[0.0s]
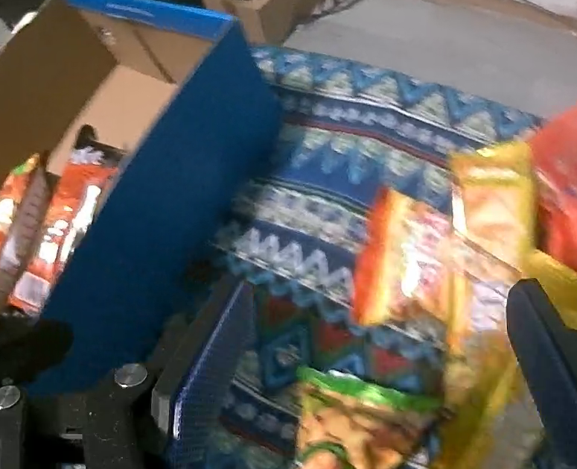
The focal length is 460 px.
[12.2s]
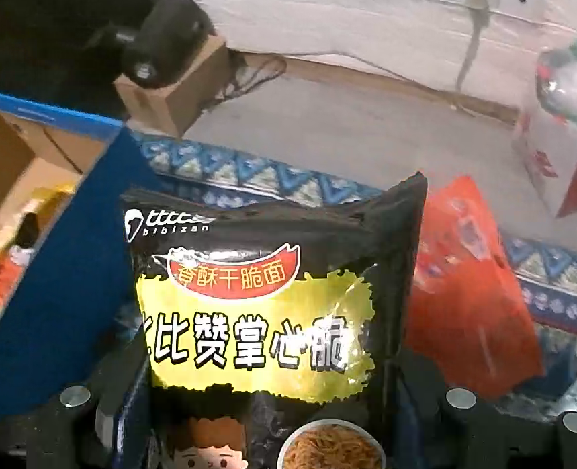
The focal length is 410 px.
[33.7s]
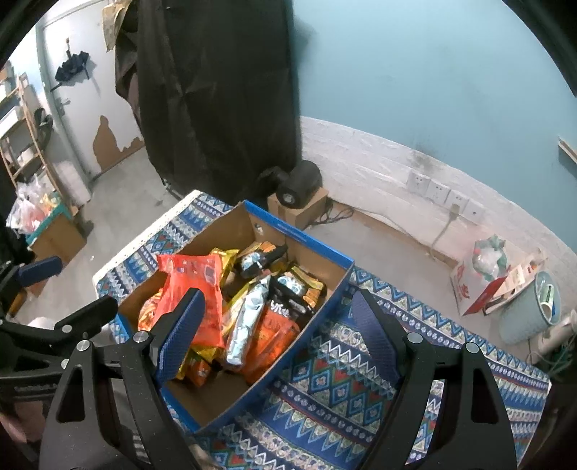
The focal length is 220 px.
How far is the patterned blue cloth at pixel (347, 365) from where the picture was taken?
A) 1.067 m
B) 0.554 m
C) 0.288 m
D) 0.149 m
C
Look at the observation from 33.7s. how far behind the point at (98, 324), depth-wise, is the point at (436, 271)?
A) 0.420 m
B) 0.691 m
B
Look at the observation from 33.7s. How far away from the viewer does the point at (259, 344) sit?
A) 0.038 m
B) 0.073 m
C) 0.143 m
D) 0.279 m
D
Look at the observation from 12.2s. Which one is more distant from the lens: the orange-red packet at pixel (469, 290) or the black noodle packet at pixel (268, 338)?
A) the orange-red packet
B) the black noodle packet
A
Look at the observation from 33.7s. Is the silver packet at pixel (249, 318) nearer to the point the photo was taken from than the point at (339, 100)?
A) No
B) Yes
B
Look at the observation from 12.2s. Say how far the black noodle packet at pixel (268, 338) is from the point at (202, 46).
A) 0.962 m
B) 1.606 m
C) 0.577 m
A
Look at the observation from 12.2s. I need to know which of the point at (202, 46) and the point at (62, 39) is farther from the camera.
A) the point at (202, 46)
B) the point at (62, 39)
A
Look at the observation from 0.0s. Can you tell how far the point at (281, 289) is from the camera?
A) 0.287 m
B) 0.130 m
A
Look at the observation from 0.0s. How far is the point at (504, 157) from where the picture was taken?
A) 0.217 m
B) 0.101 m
A
